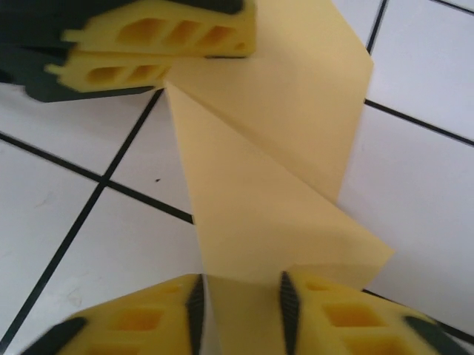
Looking down the gripper's axis, the fingertips are behind the paper seen at [283, 160] by 64 mm.
In the wrist camera view, aligning the jaws with the paper seen at [283, 160] takes a move of 20 mm to the right and 17 mm up.
